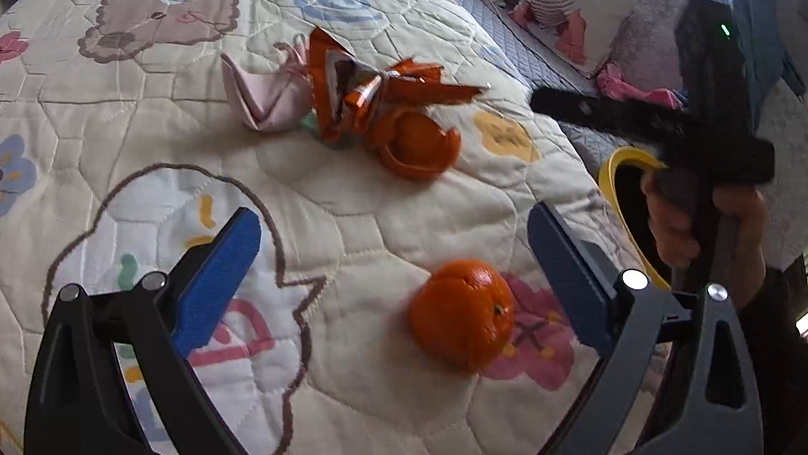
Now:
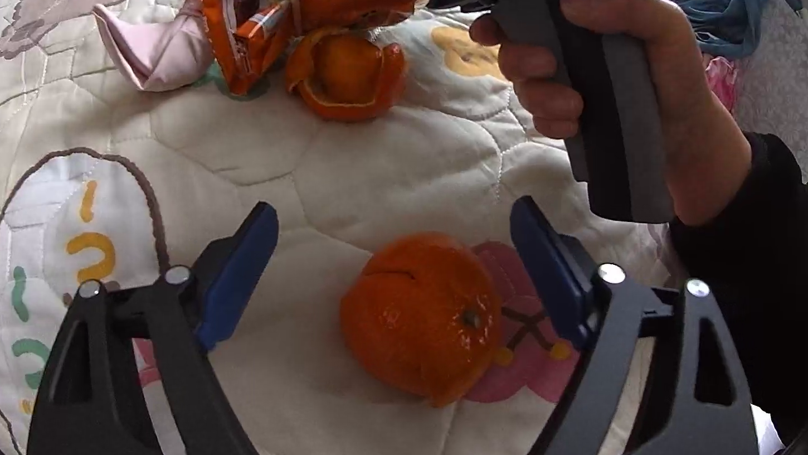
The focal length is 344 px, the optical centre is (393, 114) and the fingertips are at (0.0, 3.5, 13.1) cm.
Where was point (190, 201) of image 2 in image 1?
[300, 223]
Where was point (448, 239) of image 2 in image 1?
[484, 263]
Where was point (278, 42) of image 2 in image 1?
[371, 112]
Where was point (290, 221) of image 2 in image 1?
[372, 244]
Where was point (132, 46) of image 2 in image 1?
[252, 93]
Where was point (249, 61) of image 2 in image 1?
[354, 123]
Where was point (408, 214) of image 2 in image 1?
[453, 249]
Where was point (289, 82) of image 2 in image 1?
[372, 142]
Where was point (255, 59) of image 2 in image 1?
[358, 123]
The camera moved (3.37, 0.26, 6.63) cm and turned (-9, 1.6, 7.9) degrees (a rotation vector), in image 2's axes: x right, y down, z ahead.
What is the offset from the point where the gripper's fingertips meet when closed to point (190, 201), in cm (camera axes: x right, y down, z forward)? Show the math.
Same point in image 1: (300, 223)
Lens distortion: too large to triangulate
Depth by eye ~ 12.5 cm
Right of the camera ~ -8.7 cm
Down from the camera ~ 3.7 cm
Offset = (right, down, depth) - fingertips = (-8.7, 3.7, 12.5) - (0.0, 3.5, 13.1) = (-8.7, 0.2, -0.6) cm
Would closing now pinch that exact spot? no
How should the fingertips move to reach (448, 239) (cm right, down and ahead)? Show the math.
Same point in image 1: (484, 263)
Lens distortion: too large to triangulate
Depth by eye ~ 11.3 cm
Right of the camera ~ 1.9 cm
Down from the camera ~ 4.4 cm
Offset = (right, down, depth) - fingertips = (1.9, 4.4, 11.3) - (0.0, 3.5, 13.1) = (1.9, 0.9, -1.8) cm
Would closing now pinch that exact spot? yes
